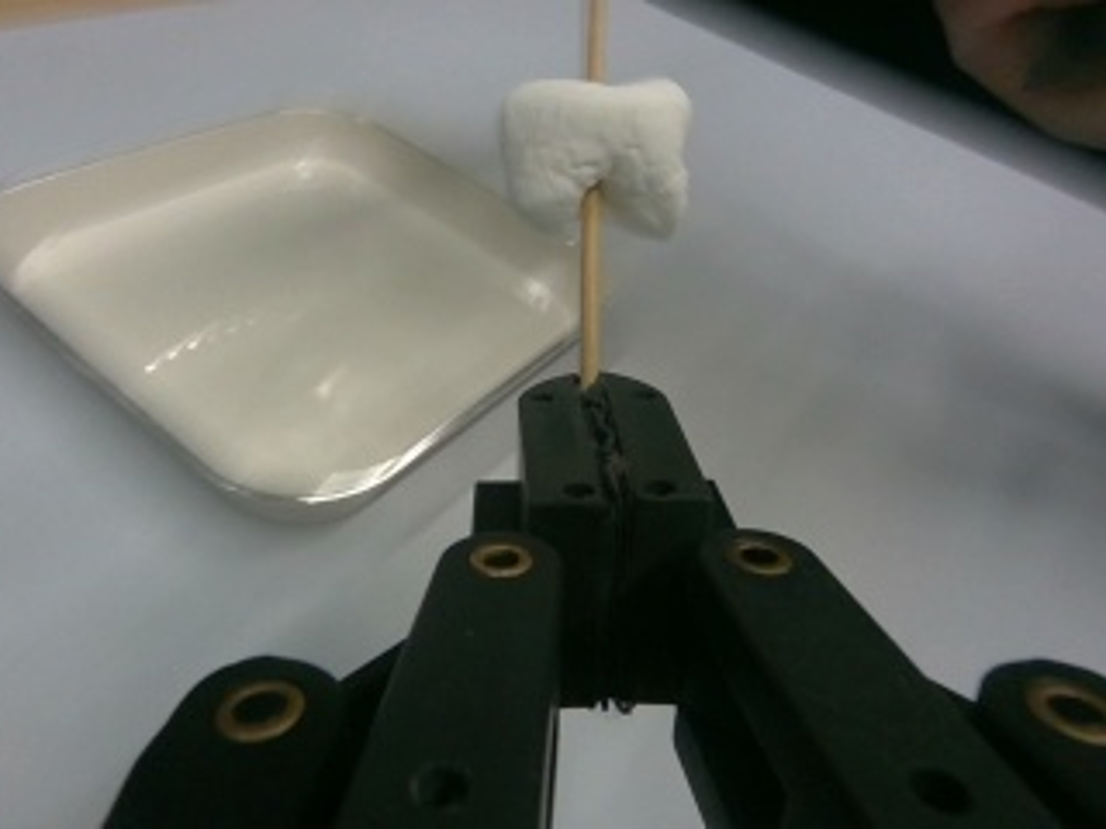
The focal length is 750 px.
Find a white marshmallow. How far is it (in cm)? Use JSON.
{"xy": [603, 157], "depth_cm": 11.6}
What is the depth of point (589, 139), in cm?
11.5
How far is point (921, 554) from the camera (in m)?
0.22
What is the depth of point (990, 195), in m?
0.42
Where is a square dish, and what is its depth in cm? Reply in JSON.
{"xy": [285, 312], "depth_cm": 23.2}
